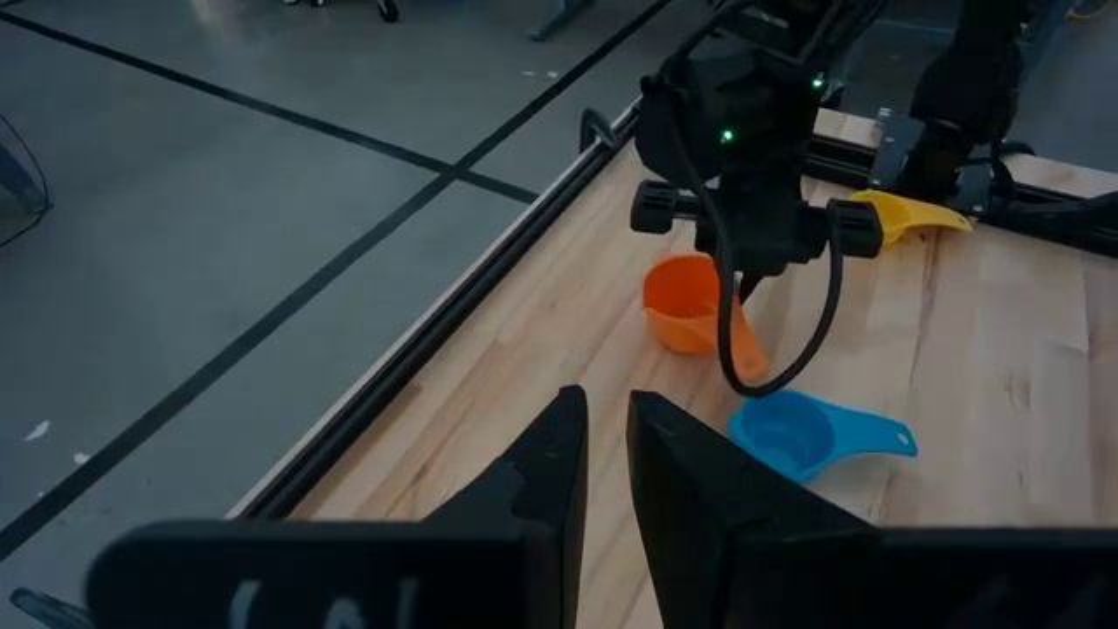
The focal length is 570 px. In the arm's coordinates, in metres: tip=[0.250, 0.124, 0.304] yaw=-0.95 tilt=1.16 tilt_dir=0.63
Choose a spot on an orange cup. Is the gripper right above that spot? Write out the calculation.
Orange cup: at (687, 301)
Spot straight below the gripper: below the image
Gap right in the image ≈ 0.101 m
Gap up in the image ≈ 0.331 m
Image right, in the arm's axes = (cos(yaw), sin(yaw)) = (cos(-0.95), sin(-0.95)) = (0.582, -0.813)
Image up, in the arm's axes = (-sin(yaw), cos(yaw)) = (0.813, 0.582)
Move = gap right · image right + gap up · image up = 0.101 · (0.582, -0.813) + 0.331 · (0.813, 0.582) = (0.328, 0.111) m
New position = tip + move = (0.250, 0.124) + (0.328, 0.111) = (0.578, 0.235) m
Length of the move = √(0.328² + 0.111²) = 0.346 m
Lined up (within 0.02 m)? 0.346 ≥ 0.02, so no
